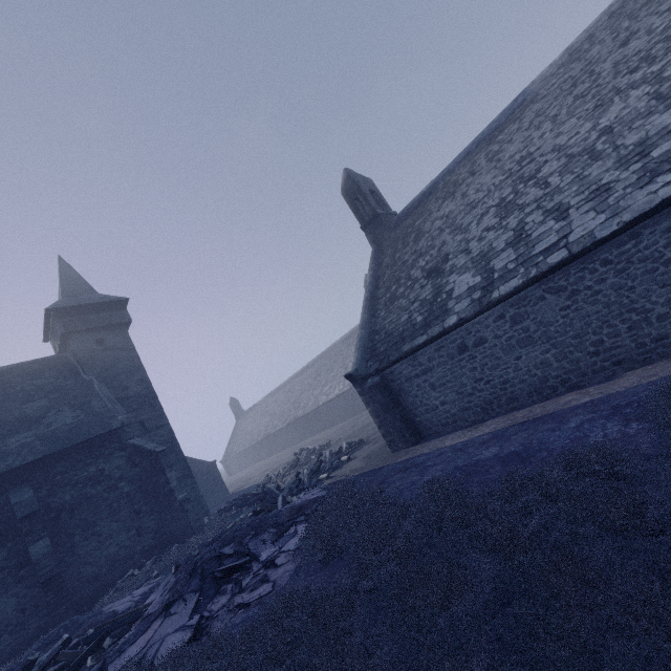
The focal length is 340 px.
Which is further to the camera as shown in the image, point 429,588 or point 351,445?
point 351,445

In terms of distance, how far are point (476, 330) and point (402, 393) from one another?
138 inches

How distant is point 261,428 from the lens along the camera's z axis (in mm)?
52375

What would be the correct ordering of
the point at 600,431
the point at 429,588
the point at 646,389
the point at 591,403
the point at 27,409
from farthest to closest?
the point at 27,409 > the point at 591,403 > the point at 646,389 > the point at 600,431 > the point at 429,588

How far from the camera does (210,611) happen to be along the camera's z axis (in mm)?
7219

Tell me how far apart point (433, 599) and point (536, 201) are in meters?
9.68

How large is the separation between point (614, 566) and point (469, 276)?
8.36 metres

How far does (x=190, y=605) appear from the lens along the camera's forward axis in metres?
7.65

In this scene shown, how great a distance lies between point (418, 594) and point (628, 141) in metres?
10.1

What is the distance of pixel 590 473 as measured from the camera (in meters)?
4.34

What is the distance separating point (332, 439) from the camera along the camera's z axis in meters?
26.6

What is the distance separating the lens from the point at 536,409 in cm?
841

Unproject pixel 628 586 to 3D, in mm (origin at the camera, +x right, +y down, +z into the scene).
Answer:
(2192, 1878, 2510)

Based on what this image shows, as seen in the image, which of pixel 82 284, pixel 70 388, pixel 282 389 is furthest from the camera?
pixel 282 389

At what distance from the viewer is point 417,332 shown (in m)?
10.9

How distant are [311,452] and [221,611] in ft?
54.3

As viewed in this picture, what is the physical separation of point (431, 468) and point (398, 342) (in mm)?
4381

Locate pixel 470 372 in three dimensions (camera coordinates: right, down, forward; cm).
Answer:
(397, 110, 988)

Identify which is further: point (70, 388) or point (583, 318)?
point (70, 388)

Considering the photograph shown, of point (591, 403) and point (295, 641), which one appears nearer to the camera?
point (295, 641)

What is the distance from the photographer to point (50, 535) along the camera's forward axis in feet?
46.5

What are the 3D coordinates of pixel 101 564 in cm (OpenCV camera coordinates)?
(-1023, 1000, 1465)

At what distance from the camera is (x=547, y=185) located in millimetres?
9148
